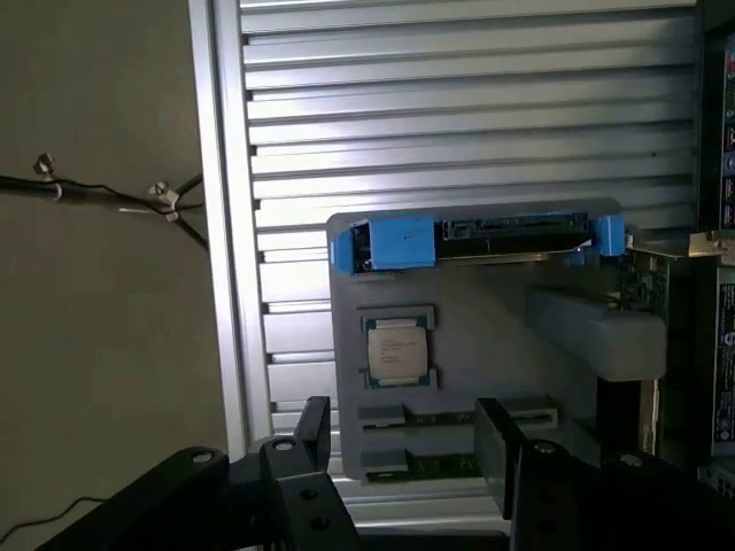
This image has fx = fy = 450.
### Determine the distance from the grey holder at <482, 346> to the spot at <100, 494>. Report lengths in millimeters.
1332 millimetres

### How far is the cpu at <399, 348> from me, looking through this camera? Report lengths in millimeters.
323 millimetres

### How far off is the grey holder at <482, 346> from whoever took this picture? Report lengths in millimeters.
337 millimetres

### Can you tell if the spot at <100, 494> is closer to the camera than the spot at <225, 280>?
Nope

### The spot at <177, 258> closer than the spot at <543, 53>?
Nope

